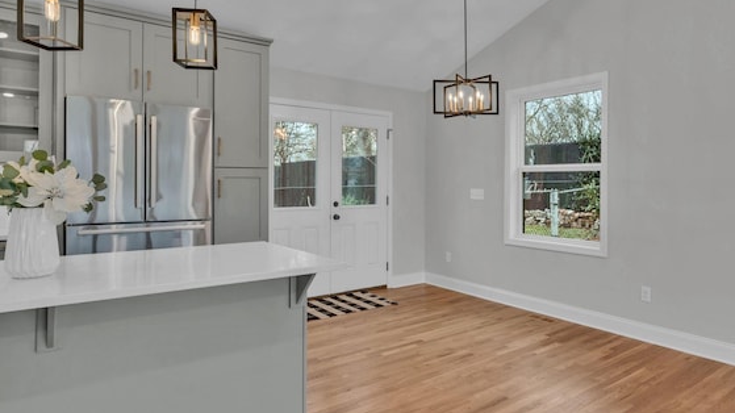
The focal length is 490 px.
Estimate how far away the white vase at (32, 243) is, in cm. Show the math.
Endpoints: (32, 208), (32, 278)
Physical span ~ 26.5 cm
Apparent span = 278 - 208 = 70 px
Distance from the camera = focal length * physical span / apparent span = 490 * 26.5 / 70 = 185.5 cm
